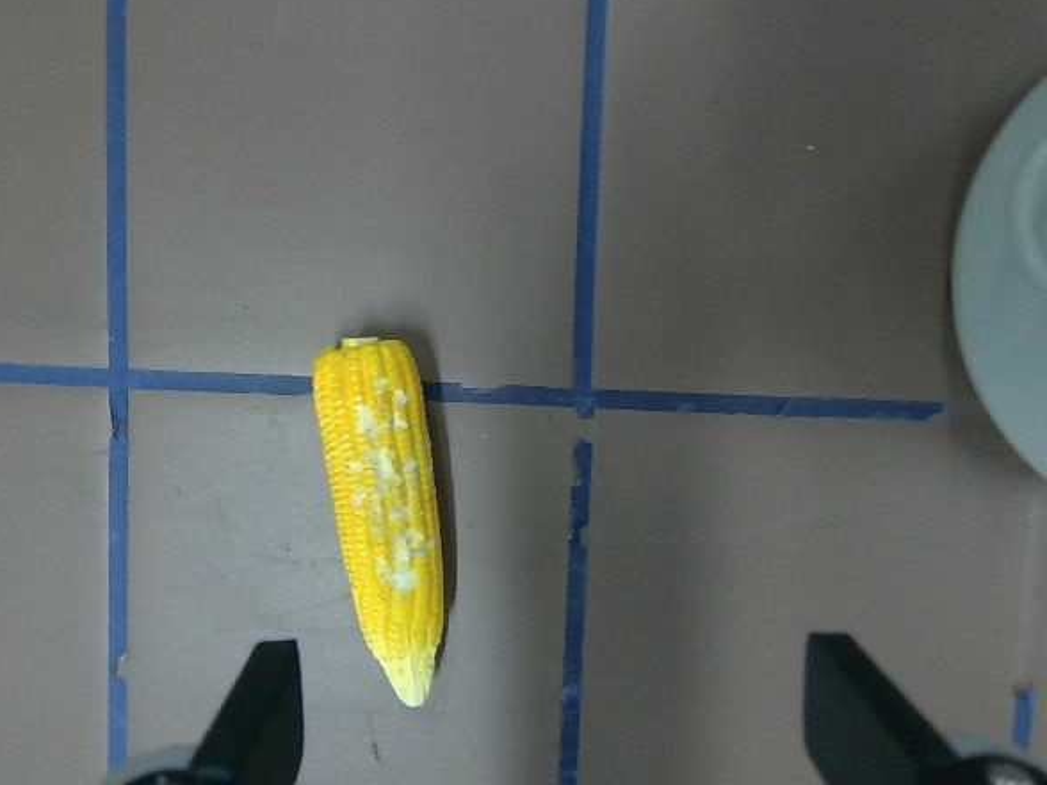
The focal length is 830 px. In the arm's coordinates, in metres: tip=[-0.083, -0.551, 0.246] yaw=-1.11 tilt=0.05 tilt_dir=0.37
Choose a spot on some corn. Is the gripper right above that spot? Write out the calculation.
Corn: at (367, 385)
Going straight down, the gripper lands at: (508, 441)
Error right in the picture ≈ -0.065 m
Error up in the picture ≈ 0.035 m
Picture right, in the arm's axes = (cos(yaw), sin(yaw)) = (cos(-1.11), sin(-1.11)) = (0.445, -0.896)
Picture up, in the arm's axes = (-sin(yaw), cos(yaw)) = (0.896, 0.445)
Move = error right × picture right + error up × picture up = -0.065 × (0.445, -0.896) + 0.035 × (0.896, 0.445) = (0.002, 0.074) m
New position = tip + move = (-0.083, -0.551) + (0.002, 0.074) = (-0.081, -0.477) m
Distance to move = √(0.002² + 0.074²) = 0.074 m
Lined up (within 0.02 m)? 0.074 ≥ 0.02, so no
